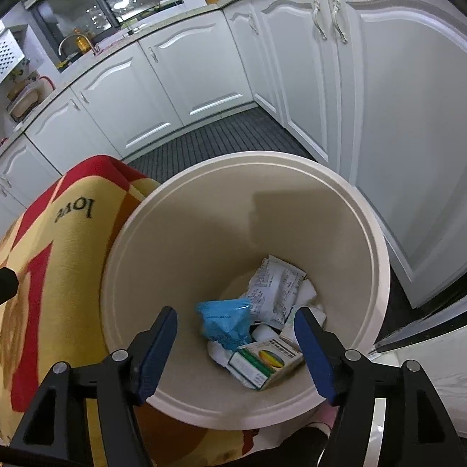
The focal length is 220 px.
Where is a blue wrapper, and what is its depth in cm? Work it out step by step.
Location: (225, 318)
Opposite edges: (202, 328), (253, 324)
Span in the image = √((253 - 202)² + (328 - 324)²) = 51 px
Physical span ≈ 7.3 cm
Depth = focal length · physical span / span in the image = 220 · 7.3 / 51 = 31.5 cm
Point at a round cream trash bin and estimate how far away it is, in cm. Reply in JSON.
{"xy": [366, 230], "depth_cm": 15.5}
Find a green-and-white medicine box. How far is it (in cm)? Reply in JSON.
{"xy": [266, 361], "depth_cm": 21.7}
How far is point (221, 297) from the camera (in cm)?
40.1
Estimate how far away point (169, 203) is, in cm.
25.6
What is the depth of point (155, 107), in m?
1.027
